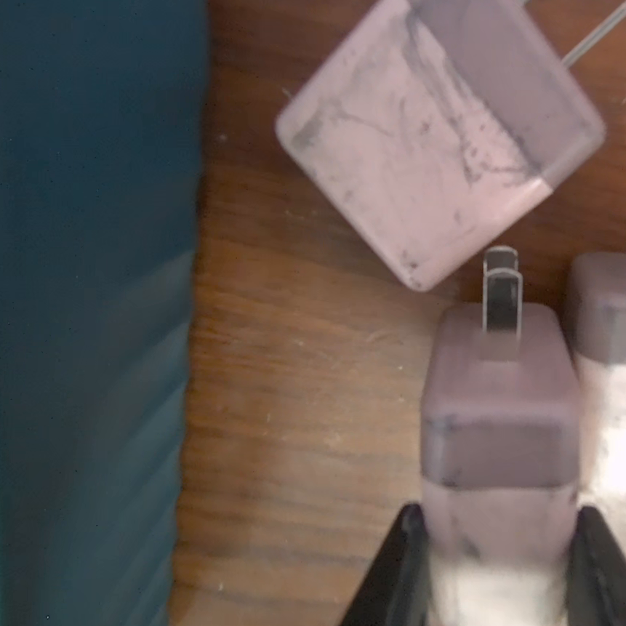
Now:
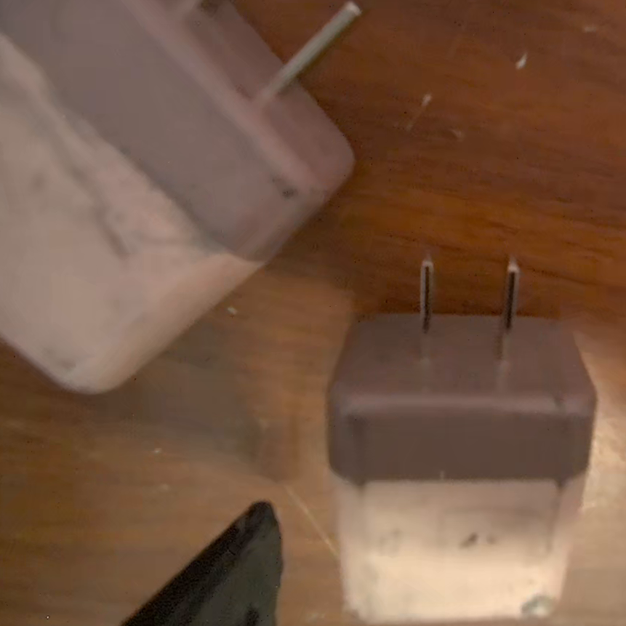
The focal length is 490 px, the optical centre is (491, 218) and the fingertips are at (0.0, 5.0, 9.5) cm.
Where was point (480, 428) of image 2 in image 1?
out of view
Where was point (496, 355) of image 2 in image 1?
out of view
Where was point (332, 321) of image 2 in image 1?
[549, 261]
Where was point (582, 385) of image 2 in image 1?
out of view
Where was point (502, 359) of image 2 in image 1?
out of view
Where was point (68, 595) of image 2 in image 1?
[313, 493]
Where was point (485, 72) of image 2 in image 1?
out of view
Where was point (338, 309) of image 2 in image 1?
[555, 250]
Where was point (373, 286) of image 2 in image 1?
[584, 232]
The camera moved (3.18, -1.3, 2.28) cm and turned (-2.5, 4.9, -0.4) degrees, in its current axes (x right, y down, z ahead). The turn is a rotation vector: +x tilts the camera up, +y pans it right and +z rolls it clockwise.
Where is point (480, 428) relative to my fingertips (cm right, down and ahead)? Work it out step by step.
In image 1: out of view, so can't triangulate
Depth ~ 7.0 cm
Right of the camera ~ -0.2 cm
Down from the camera ~ 2.8 cm
Offset = (right, down, depth) - fingertips = (-0.2, 2.8, 7.0) - (0.0, 5.0, 9.5) = (-0.2, -2.2, -2.5) cm
Between the fingers? no
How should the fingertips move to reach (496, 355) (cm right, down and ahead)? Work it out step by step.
In image 1: out of view, so can't triangulate
Depth ~ 8.0 cm
Right of the camera = (x - centre x) * depth / focal length = (496 - 491) * 8.0 / 490 = 0.1 cm
Down from the camera = (y - centre y) * depth / focal length = (355 - 218) * 8.0 / 490 = 2.2 cm
Offset = (right, down, depth) - fingertips = (0.1, 2.2, 8.0) - (0.0, 5.0, 9.5) = (0.1, -2.8, -1.5) cm
Between the fingers? no
